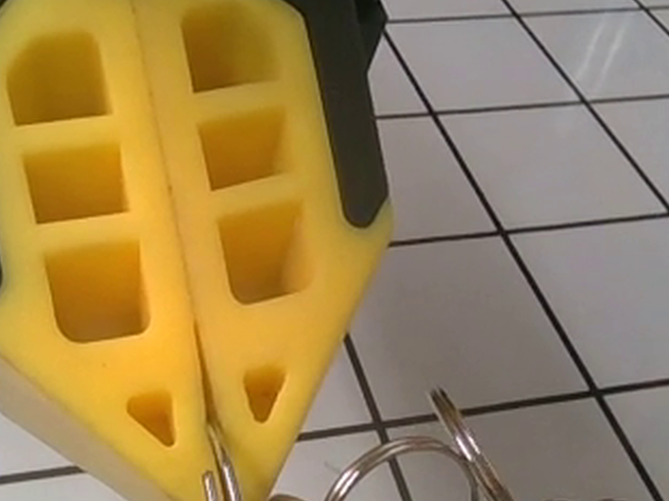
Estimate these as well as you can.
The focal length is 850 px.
<question>the camera and the surface at (x=231, y=24) more than 6 cm apart? Answer yes or no.</question>
<answer>Yes</answer>
<question>So how far away from us is the surface at (x=330, y=192) in this picture? Answer in a sentence.</question>
<answer>From where the picture was taken, the surface at (x=330, y=192) is about 9.7 cm away.</answer>
<question>Is it the surface at (x=652, y=231) or the surface at (x=119, y=368) that's closer to the camera? Answer in a sentence.</question>
<answer>Looking at the surface at (x=652, y=231) and the surface at (x=119, y=368), what sits nearer the lens is the surface at (x=119, y=368).</answer>
<question>If I drew a straight line from the surface at (x=231, y=24) to the surface at (x=166, y=205), how long would it be? Answer in a sentence.</question>
<answer>Between the surface at (x=231, y=24) and the surface at (x=166, y=205), the distance is 2.3 cm.</answer>
<question>Distance of the surface at (x=44, y=222) relative to the surface at (x=254, y=205)? Answer in a sentence.</question>
<answer>The segment joining the surface at (x=254, y=205) and the surface at (x=44, y=222) has a length of 2.4 cm.</answer>
<question>Please tell me the depth of the surface at (x=166, y=205) as seen from the camera. Answer in a sentence.</question>
<answer>The surface at (x=166, y=205) appears at a camera distance of 9.1 cm.</answer>
